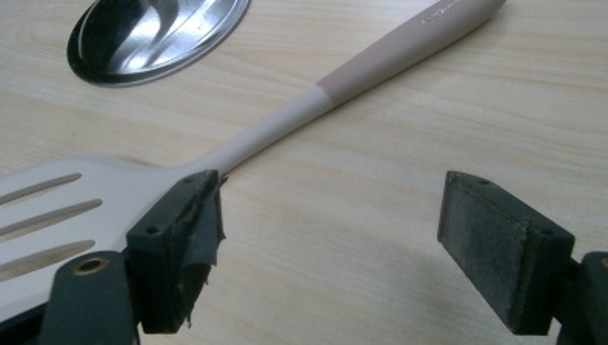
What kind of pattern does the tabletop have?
Light wood grain
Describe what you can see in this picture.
A beige slotted spatula and part of a shiny metal object lie on a light wooden surface, with your two dark gripper fingers open in the foreground.
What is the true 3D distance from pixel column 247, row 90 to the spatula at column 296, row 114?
42 mm
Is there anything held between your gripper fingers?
No, your gripper is open with nothing held between its fingers.
